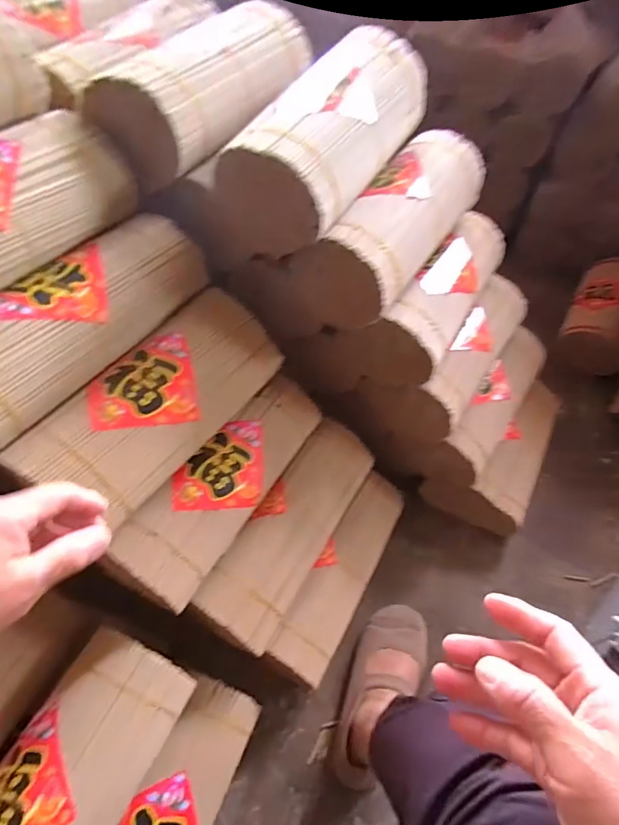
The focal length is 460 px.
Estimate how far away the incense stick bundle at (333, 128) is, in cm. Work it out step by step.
Endpoints: (226, 236), (418, 55)
Physical span ≈ 34.1 cm
Span in pixels = √((418 − 226)² + (236 − 55)²) = 264 px
Depth = focal length × physical span / span in pixels = 460 × 34.1 / 264 = 59.4 cm
